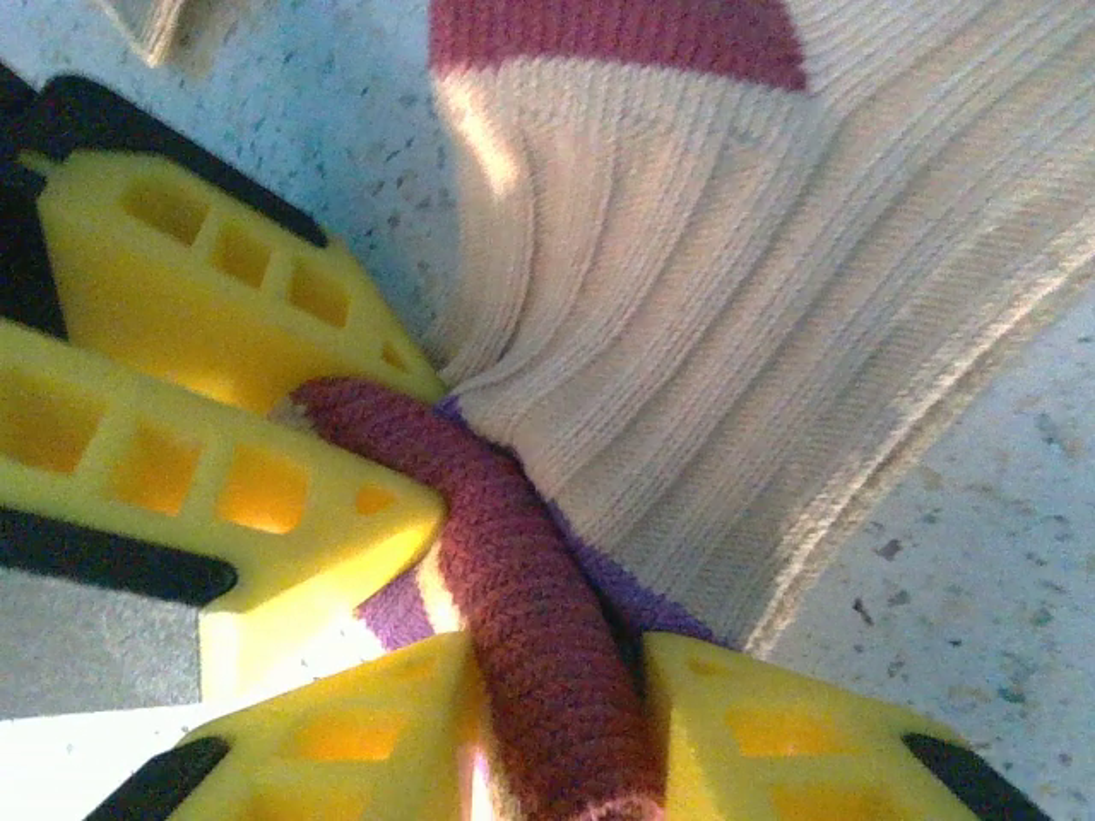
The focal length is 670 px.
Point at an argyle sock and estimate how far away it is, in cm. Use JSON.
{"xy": [762, 226], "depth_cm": 8.3}
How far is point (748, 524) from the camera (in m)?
0.087
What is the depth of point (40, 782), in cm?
18.7
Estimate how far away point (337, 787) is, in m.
0.058
